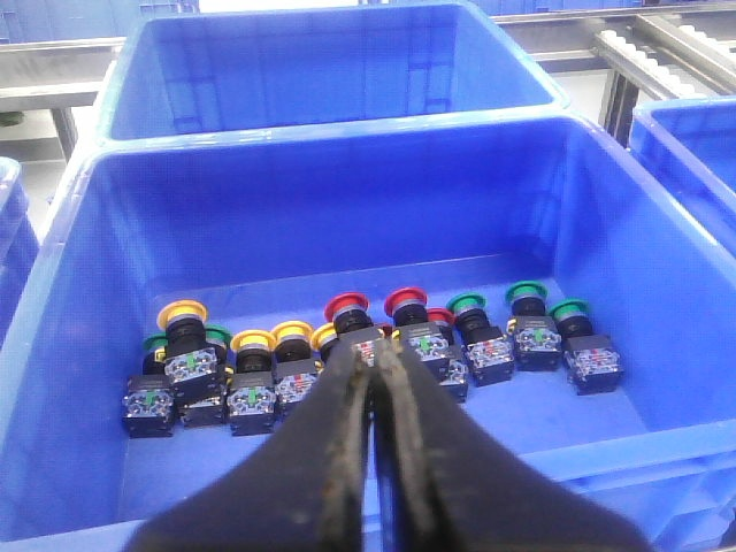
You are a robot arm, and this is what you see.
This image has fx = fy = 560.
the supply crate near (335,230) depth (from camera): 53cm
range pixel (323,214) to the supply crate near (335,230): 2cm
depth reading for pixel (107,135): 48cm
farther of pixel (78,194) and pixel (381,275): Pixel (381,275)
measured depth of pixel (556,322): 49cm
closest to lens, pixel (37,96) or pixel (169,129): Pixel (169,129)
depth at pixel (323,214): 52cm
